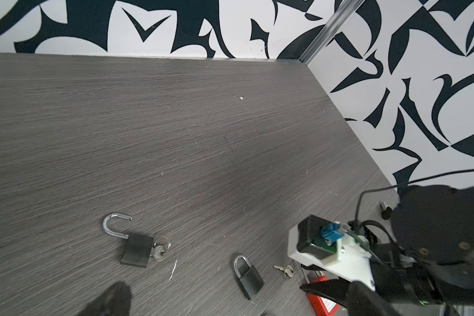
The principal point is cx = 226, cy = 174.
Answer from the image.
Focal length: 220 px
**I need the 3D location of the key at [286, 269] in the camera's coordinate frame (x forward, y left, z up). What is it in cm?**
35.7, -8.0, -15.1

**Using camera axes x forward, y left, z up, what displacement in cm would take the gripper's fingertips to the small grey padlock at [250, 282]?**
21.8, -2.2, -9.7

